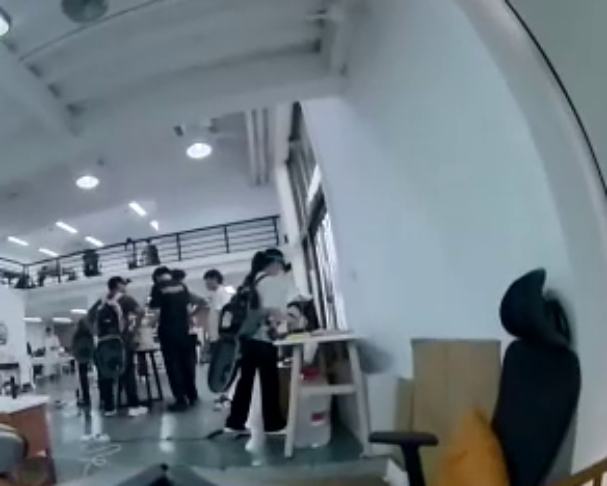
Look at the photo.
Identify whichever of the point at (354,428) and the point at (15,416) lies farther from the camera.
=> the point at (354,428)
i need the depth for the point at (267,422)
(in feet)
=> 7.5 feet
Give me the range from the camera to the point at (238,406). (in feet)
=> 7.4 feet
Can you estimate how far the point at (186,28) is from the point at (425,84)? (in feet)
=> 4.5 feet
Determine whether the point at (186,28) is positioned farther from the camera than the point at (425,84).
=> yep
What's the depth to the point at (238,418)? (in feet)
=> 7.3 feet
